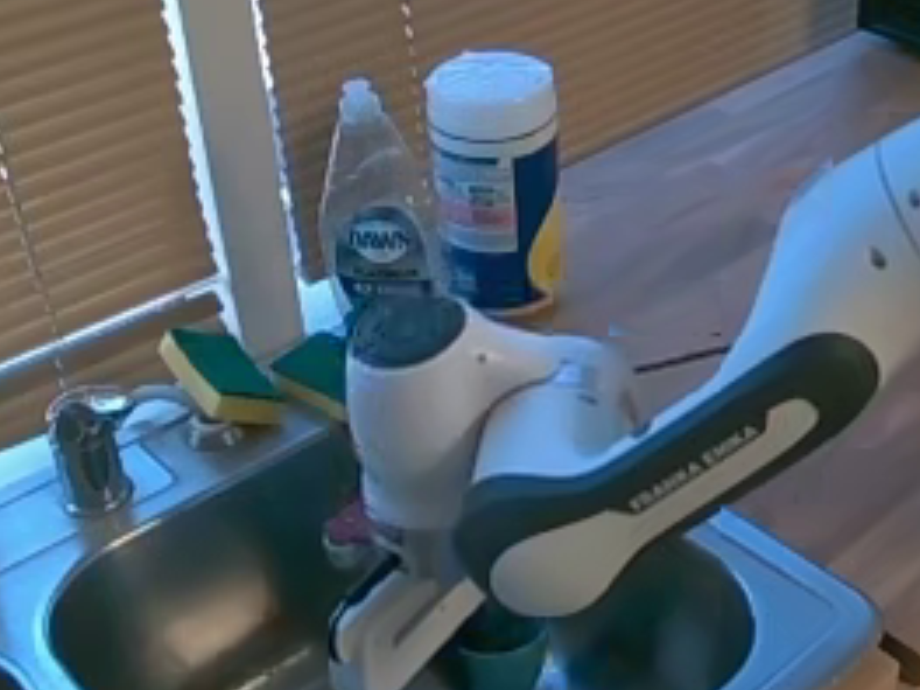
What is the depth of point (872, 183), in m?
0.732
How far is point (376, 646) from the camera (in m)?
0.882
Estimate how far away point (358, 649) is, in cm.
87.7
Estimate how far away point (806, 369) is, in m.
0.717
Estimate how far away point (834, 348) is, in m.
0.718
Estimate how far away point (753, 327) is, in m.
0.740
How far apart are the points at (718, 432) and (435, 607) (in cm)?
30.1
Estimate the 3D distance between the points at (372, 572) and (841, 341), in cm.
35.1
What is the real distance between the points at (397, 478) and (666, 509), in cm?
18.5
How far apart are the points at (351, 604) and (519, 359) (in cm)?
19.0
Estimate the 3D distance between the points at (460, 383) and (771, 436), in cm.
19.4
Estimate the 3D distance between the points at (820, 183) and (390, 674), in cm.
42.7
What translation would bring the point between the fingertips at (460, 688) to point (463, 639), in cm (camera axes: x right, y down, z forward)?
0.7, -4.9, -4.4
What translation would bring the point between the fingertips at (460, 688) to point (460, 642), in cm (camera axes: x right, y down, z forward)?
0.5, -4.7, -4.7
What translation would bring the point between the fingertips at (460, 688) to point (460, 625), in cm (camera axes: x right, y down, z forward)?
0.6, -6.2, -5.5
